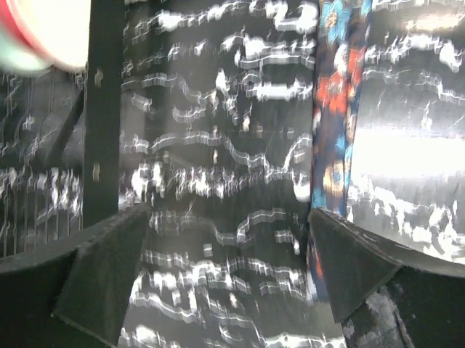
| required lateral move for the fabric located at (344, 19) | Right. |
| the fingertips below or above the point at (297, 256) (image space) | Above. |
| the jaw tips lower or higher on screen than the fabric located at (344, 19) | Lower. |
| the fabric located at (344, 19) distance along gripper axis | 198 millimeters. |
